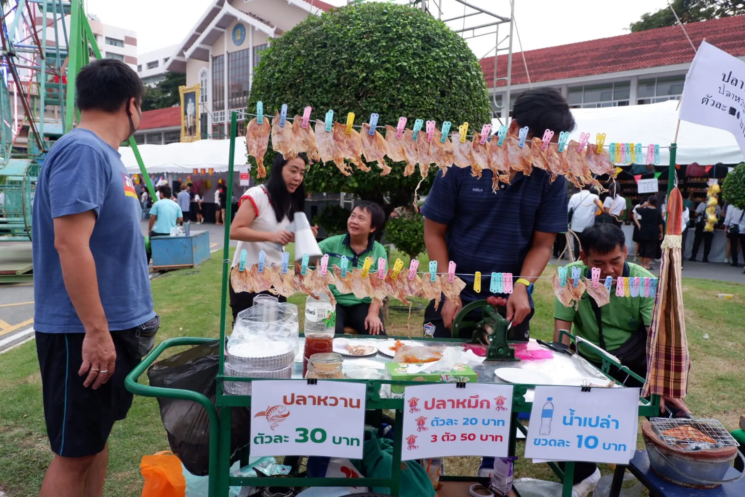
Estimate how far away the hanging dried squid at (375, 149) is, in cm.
169.3
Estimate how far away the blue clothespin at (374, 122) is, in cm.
163.5
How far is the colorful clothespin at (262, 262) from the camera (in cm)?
170.2
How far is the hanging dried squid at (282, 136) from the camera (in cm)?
159.3
